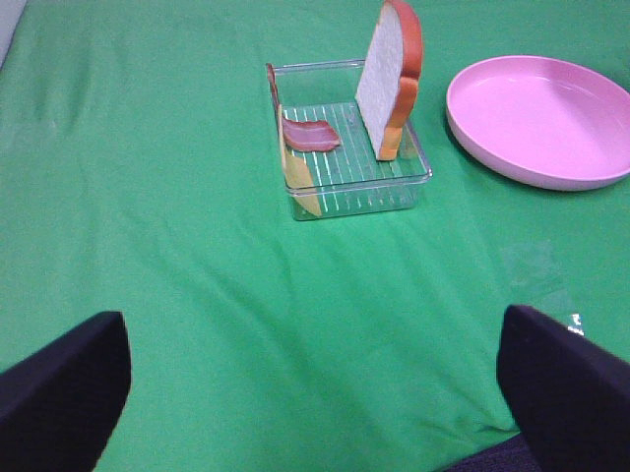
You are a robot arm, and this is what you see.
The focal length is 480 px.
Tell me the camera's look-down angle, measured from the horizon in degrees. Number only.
53
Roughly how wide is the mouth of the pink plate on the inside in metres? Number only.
0.20
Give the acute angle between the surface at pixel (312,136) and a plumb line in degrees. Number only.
87
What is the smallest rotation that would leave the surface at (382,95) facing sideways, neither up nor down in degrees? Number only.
6
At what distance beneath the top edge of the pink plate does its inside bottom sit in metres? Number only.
0.03
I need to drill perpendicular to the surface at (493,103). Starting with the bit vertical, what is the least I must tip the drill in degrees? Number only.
4
